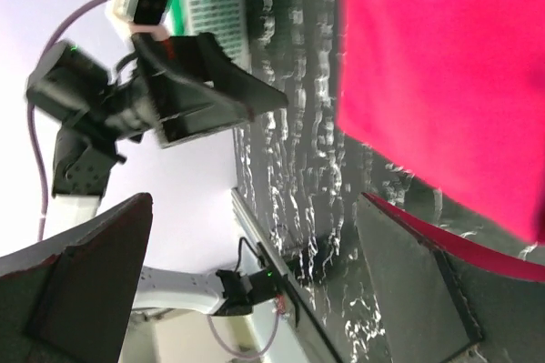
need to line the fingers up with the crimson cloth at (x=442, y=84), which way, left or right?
For the crimson cloth at (x=442, y=84), it's right.
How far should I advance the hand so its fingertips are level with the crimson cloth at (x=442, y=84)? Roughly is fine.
Roughly 10 cm ahead of the tips.
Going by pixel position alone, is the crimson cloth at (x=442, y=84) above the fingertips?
Yes.
